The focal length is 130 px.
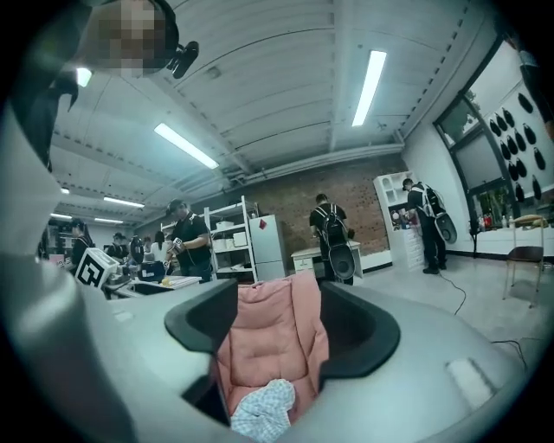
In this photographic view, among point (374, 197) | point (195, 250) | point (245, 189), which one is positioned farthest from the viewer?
point (245, 189)

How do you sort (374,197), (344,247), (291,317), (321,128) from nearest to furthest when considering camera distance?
1. (291,317)
2. (344,247)
3. (321,128)
4. (374,197)

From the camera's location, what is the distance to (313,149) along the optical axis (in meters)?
2.729

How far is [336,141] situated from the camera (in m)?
2.315

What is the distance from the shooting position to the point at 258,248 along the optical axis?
234.5cm

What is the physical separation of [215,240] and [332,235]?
2.331 metres

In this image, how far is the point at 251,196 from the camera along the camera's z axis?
3179 millimetres

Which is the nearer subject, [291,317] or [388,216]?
[291,317]

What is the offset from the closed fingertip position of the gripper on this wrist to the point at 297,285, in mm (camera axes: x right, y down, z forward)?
(95, 315, 530)

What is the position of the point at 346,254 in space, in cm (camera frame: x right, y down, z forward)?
(88.3, 51.4, 159.7)

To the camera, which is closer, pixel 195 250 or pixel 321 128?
pixel 195 250

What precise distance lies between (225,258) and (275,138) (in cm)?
289.4

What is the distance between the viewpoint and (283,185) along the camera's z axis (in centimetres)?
302.4

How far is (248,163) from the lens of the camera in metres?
2.833

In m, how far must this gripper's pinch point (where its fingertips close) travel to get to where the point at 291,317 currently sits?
0.644

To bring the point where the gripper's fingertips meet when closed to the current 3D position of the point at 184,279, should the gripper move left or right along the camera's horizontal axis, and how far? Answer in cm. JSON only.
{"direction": "left", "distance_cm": 96.7}

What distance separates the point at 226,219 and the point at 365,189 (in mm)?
3382

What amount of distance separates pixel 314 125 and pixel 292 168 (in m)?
0.999

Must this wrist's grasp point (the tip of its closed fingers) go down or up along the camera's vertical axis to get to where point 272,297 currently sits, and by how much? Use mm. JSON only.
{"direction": "down", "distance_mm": 364}

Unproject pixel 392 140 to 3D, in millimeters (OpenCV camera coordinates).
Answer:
(2716, -1848, 2304)

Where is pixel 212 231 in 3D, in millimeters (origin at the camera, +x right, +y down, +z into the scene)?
(-1462, 320, 2590)

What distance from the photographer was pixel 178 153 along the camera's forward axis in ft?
6.484

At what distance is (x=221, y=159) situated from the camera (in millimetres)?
2501

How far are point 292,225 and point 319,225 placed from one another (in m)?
1.121

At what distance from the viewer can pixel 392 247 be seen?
2.156 m

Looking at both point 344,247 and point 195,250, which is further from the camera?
point 344,247

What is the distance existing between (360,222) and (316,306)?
2.565 meters
